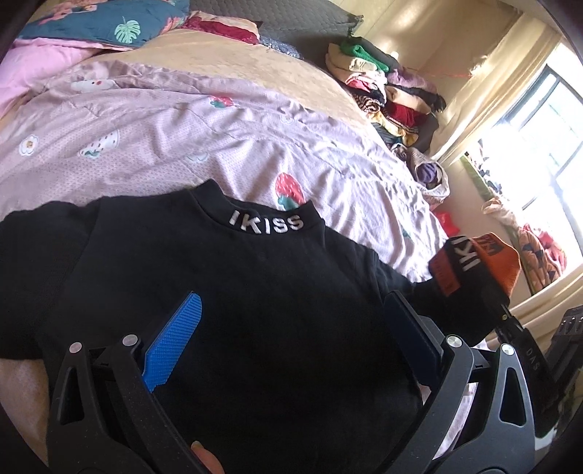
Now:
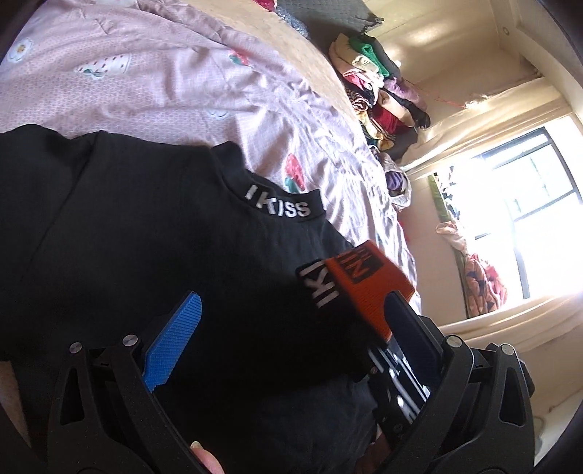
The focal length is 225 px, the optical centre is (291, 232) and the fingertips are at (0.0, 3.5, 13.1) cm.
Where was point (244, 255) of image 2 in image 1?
[232, 272]
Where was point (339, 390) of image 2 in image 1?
[358, 398]
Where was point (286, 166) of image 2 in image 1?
[278, 186]
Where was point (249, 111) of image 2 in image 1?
[234, 146]
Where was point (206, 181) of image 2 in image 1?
[189, 217]
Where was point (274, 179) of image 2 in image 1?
[263, 201]
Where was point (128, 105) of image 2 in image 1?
[124, 171]
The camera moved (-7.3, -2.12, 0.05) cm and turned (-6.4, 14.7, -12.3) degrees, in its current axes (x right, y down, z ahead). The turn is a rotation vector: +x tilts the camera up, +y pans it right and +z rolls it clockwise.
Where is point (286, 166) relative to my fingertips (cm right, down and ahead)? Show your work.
Same point in image 1: (278, 186)
Lens distortion: small
Without the rotation = (278, 186) rotated by (6.4, -14.7, 12.3) degrees = (231, 148)
Parallax in x = 231 - 286 = -55 px
Pixels from centre = 231 - 291 = -60 px
Depth = (focal length * move right - pixels from centre * move ahead) / parallax = (225 * (-7.3) - (-60) * 0.05) / (-55) = (-1642.5 - (-3)) / (-55) = -1639.5 / (-55) = 29.8 cm
Right of the camera ≈ -0.6 cm
Down from the camera ≈ -9.0 cm
Offset = (right, down, depth) - fingertips = (-0.6, -9.0, 29.8) - (0.0, 3.5, 13.1) = (-0.6, -12.5, 16.7) cm
Would the fingertips close on that exact spot? no
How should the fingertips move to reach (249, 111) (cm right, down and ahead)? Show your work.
Same point in image 1: (234, 146)
Lens distortion: significant, but it mostly cancels in the depth
Without the rotation = (234, 146) rotated by (6.4, -14.7, 12.3) degrees = (189, 87)
Parallax in x = 189 - 249 = -60 px
Pixels from centre = 189 - 291 = -102 px
Depth = (focal length * move right - pixels from centre * move ahead) / parallax = (225 * (-7.3) - (-102) * 0.05) / (-60) = (-1642.5 - (-5.1)) / (-60) = -1637.4 / (-60) = 27.3 cm
Right of the camera ≈ -5.7 cm
Down from the camera ≈ -16.7 cm
Offset = (right, down, depth) - fingertips = (-5.7, -16.7, 27.3) - (0.0, 3.5, 13.1) = (-5.7, -20.2, 14.2) cm
Would the fingertips close on that exact spot? no
